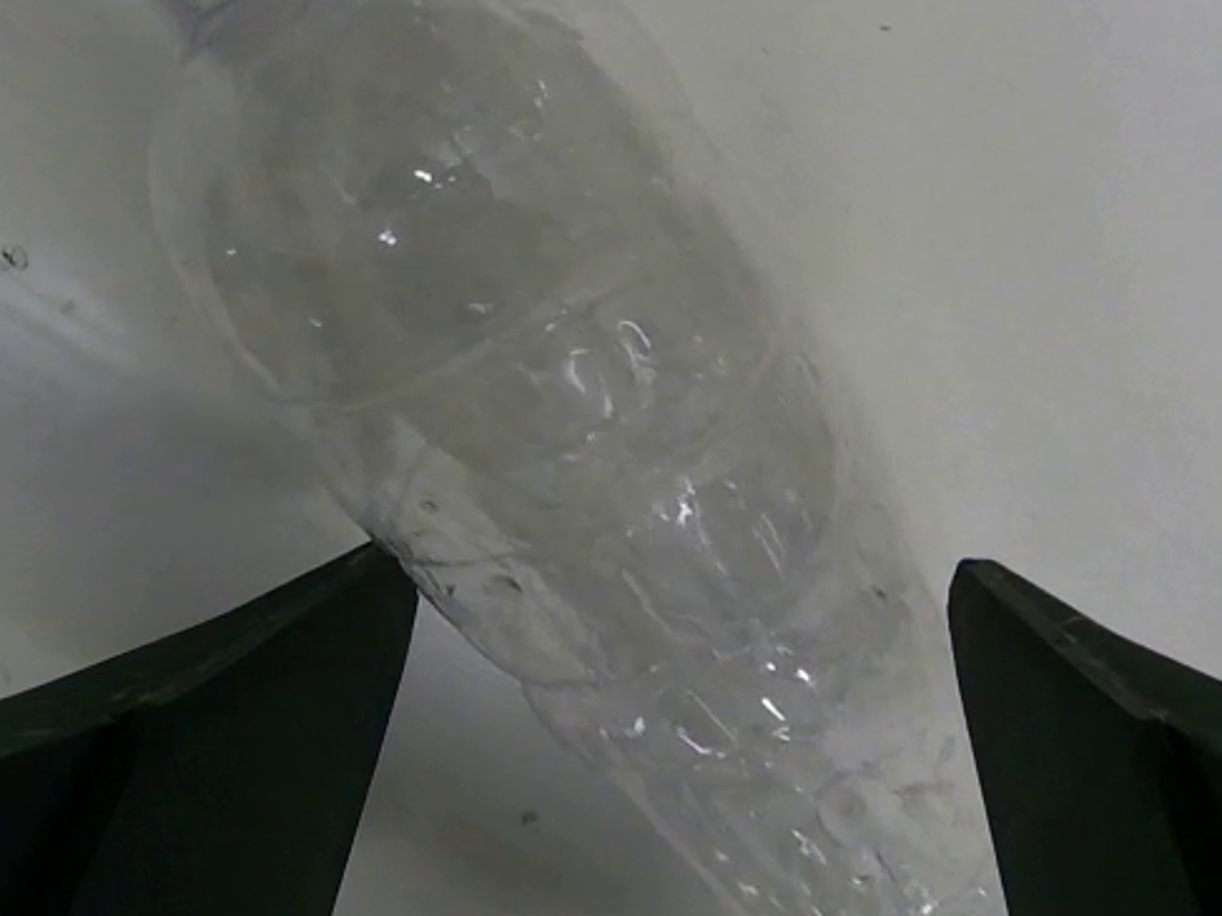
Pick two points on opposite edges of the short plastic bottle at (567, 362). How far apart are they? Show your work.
Actual size ≈ 7.9 cm
Edge pixels: (332, 488), (757, 261)
Size in pixels = sqrt((757 - 332)^2 + (488 - 261)^2) = 482 px
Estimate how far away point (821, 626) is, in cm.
19.5
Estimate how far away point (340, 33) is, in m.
0.128
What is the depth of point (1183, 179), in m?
0.194
